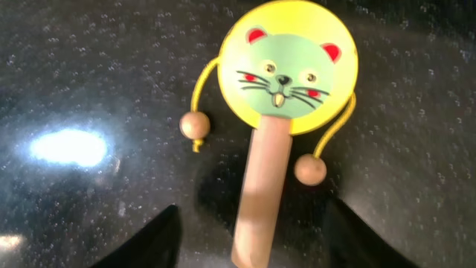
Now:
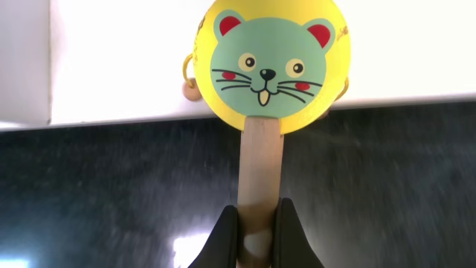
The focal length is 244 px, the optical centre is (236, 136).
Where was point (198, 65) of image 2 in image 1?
moved
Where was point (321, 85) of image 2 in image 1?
moved
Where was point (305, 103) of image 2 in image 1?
moved
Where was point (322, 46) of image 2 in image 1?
moved
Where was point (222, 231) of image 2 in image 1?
on the gripper
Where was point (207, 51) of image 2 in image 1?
moved
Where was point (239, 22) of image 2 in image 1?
moved
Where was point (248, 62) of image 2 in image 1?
moved
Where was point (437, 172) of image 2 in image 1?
out of view
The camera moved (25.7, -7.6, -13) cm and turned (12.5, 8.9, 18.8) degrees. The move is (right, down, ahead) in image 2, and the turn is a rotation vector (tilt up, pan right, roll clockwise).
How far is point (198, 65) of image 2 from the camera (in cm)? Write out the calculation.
Same point in image 1: it moved, so can't triangulate
Depth ≈ 8.9 cm
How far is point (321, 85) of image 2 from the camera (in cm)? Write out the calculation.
Same point in image 1: it moved, so can't triangulate
Depth ≈ 8.3 cm
